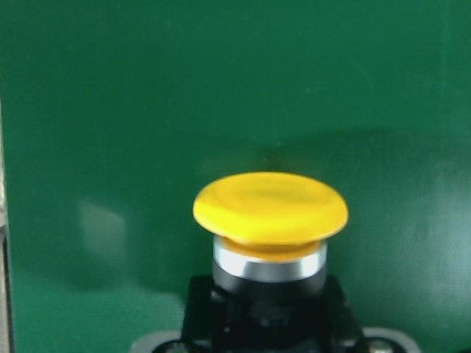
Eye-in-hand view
In this image, is the yellow button less than 0.71 inches from the tips of the fingers? Write 1 for yes and 0 for no.

0

